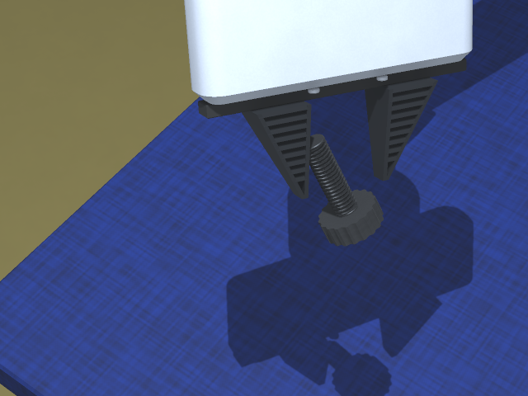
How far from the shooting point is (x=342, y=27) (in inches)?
17.92

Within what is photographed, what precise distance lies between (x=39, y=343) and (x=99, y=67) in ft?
4.478

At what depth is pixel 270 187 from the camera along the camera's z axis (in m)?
0.746

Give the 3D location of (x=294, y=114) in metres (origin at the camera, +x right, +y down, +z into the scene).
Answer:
(0.013, -0.036, 0.464)

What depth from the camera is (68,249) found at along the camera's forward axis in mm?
713

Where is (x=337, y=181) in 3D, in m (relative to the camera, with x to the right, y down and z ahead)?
(0.033, -0.007, 0.486)

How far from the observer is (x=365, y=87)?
18.81 inches

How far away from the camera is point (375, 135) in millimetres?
495

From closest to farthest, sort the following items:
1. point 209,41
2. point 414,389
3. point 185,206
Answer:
point 209,41
point 414,389
point 185,206

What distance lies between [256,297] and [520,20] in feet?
1.094

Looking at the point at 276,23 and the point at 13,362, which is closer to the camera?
the point at 276,23

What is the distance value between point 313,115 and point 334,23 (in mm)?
336

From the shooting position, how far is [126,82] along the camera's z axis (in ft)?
6.419

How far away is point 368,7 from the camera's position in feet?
1.502

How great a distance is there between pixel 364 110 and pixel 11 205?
3.625 feet

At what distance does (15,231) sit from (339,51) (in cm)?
136.3

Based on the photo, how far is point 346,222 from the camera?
49.0 cm

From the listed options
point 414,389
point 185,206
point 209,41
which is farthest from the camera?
point 185,206

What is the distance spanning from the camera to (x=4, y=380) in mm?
671

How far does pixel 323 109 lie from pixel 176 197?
5.22 inches

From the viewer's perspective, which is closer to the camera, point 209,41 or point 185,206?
point 209,41

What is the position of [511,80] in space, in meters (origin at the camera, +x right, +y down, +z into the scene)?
(0.185, -0.088, 0.810)

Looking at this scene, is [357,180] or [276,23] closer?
[276,23]
